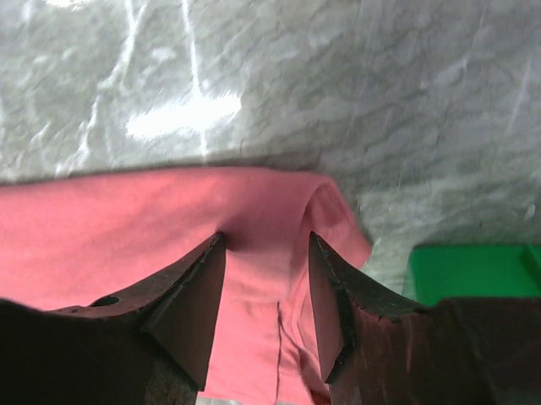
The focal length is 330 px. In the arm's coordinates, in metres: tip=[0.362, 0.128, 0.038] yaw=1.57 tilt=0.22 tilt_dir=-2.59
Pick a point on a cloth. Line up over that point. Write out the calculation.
Cloth: pixel (81, 238)
Where the gripper would land: (270, 219)
Gap right in the image ≈ -0.109 m
Gap up in the image ≈ -0.025 m
Image right, in the arm's axes = (cos(yaw), sin(yaw)) = (cos(1.57), sin(1.57)) = (0.001, 1.000)
Image up, in the arm's axes = (-sin(yaw), cos(yaw)) = (-1.000, 0.001)
Move = gap right · image right + gap up · image up = -0.109 · (0.001, 1.000) + (-0.025) · (-1.000, 0.001) = (0.025, -0.109) m
Target = tip + move = (0.362, 0.128) + (0.025, -0.109) = (0.387, 0.019) m
Distance to move = √(0.025² + (-0.109)²) = 0.112 m
Lined up before the move (within 0.02 m)? 0.112 ≥ 0.02, so no
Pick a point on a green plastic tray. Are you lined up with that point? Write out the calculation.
Green plastic tray: pixel (505, 270)
Where the gripper would land: (270, 219)
Gap right in the image ≈ 0.112 m
Gap up in the image ≈ -0.015 m
Image right, in the arm's axes = (cos(yaw), sin(yaw)) = (cos(1.57), sin(1.57)) = (0.001, 1.000)
Image up, in the arm's axes = (-sin(yaw), cos(yaw)) = (-1.000, 0.001)
Move = gap right · image right + gap up · image up = 0.112 · (0.001, 1.000) + (-0.015) · (-1.000, 0.001) = (0.015, 0.112) m
Target = tip + move = (0.362, 0.128) + (0.015, 0.112) = (0.377, 0.240) m
Distance to move = √(0.015² + 0.112²) = 0.113 m
Lined up (within 0.02 m)? 0.113 ≥ 0.02, so no
